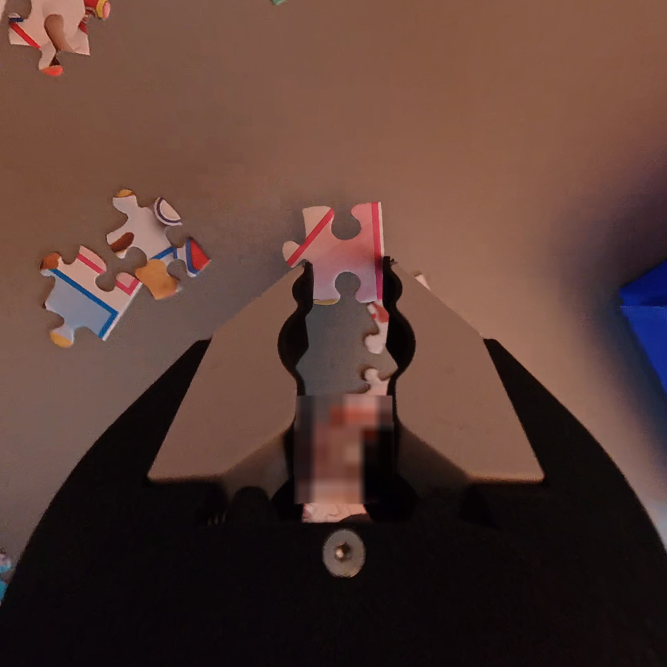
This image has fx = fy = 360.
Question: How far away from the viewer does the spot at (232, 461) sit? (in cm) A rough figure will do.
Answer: approx. 7 centimeters

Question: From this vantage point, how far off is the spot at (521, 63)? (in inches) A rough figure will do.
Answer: approx. 6 inches

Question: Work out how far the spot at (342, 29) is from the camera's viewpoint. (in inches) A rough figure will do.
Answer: approx. 6 inches

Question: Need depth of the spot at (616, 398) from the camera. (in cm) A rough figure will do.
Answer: approx. 20 centimeters

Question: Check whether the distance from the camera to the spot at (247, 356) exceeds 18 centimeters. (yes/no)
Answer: no

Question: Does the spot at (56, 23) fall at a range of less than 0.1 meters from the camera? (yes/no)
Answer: no

